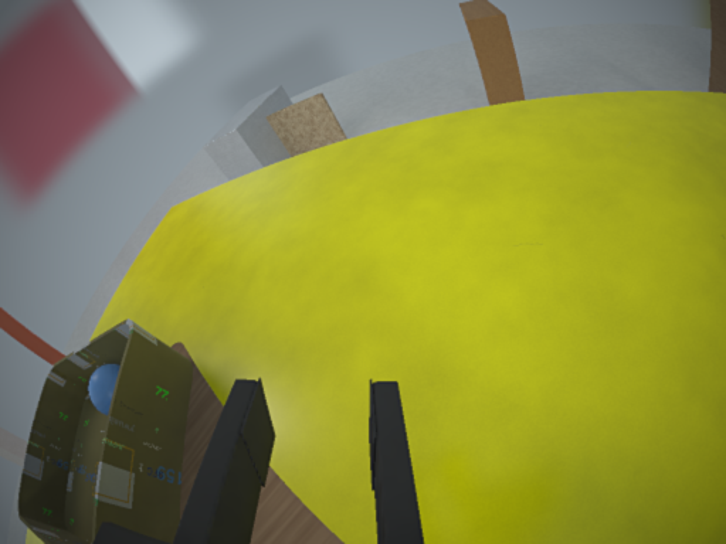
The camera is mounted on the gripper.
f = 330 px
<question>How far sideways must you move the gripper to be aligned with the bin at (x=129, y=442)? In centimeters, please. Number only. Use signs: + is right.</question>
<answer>-10.7</answer>
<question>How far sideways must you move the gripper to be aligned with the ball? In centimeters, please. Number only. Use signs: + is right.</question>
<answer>-16.2</answer>
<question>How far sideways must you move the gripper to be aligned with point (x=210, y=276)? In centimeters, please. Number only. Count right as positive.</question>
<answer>-11.1</answer>
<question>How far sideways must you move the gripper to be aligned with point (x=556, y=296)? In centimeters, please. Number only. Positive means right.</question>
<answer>9.6</answer>
